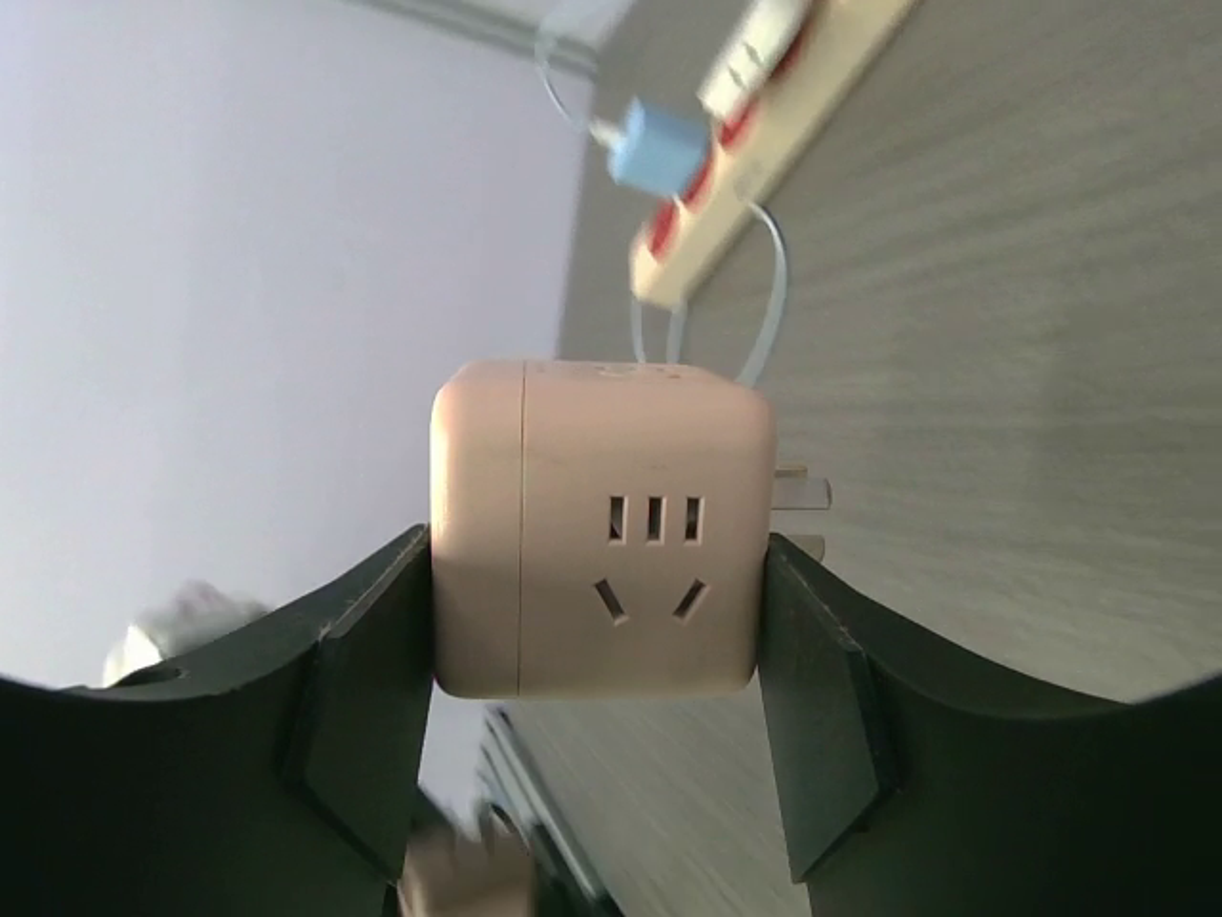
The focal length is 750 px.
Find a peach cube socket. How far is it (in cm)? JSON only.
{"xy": [602, 554], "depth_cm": 12.2}
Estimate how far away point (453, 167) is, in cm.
77.0
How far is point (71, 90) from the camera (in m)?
0.653
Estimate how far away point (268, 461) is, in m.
0.728
